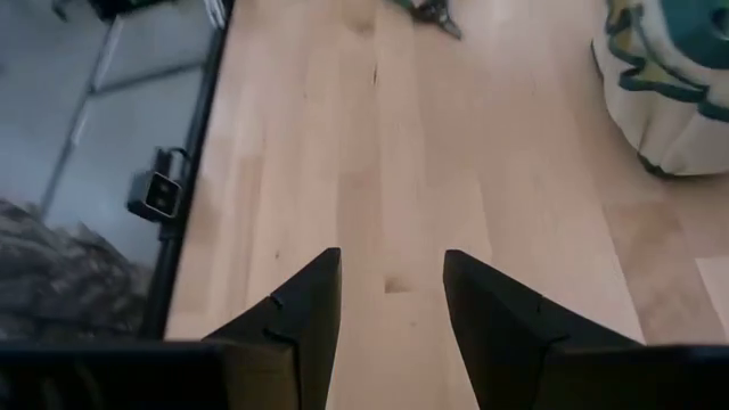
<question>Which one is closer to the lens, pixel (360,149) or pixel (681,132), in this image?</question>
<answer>pixel (681,132)</answer>
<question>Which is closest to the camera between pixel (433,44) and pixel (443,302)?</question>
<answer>pixel (443,302)</answer>
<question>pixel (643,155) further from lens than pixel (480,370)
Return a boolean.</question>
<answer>True</answer>
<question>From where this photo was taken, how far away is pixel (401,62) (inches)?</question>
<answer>17.2</answer>
